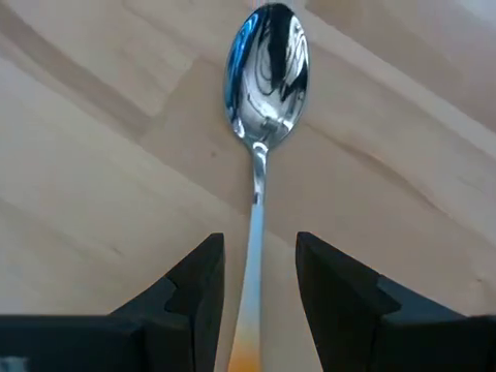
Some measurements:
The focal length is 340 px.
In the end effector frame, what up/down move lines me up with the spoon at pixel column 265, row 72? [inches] up by 2.1 in
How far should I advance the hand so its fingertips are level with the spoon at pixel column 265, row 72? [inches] 1.7 in
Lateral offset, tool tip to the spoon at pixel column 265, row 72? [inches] right by 0.2 in
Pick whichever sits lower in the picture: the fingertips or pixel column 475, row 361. pixel column 475, row 361
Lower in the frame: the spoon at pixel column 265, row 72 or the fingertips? the fingertips
